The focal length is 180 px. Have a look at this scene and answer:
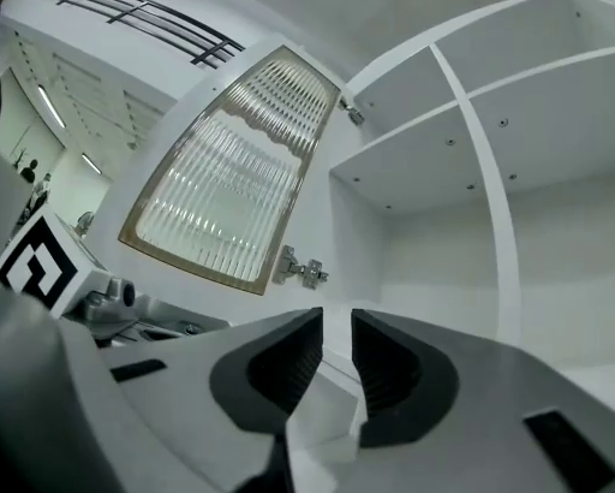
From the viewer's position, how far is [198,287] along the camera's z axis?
0.749 feet

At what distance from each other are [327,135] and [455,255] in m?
0.40

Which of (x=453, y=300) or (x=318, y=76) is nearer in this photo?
(x=453, y=300)

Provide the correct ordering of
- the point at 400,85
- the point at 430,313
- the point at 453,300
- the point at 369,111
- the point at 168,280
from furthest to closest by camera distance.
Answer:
the point at 369,111 → the point at 400,85 → the point at 430,313 → the point at 453,300 → the point at 168,280

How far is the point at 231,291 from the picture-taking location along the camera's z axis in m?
0.25

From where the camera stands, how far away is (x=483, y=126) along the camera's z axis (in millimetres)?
146

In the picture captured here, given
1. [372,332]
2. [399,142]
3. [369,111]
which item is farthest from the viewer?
[369,111]

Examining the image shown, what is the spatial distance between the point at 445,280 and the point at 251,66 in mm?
619

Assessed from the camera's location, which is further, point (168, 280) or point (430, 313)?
point (430, 313)

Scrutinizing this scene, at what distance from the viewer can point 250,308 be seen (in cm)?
26.1

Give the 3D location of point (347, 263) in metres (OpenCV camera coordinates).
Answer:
(0.084, 0.038, 0.378)

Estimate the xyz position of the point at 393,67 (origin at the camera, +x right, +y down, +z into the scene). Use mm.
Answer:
(217, -478, 315)

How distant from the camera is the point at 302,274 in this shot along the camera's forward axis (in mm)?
307

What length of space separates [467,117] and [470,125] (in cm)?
1.7

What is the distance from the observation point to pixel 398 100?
400 millimetres

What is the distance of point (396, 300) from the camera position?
39.3cm

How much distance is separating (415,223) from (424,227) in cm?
3.3

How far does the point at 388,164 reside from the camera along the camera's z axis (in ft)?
0.97

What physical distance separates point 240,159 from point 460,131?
0.34m

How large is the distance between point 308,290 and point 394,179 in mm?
277

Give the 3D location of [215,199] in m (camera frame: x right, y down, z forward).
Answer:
(-0.135, -0.066, 0.249)

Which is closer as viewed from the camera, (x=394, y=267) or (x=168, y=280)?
(x=168, y=280)

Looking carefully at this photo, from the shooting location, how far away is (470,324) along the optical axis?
0.25m
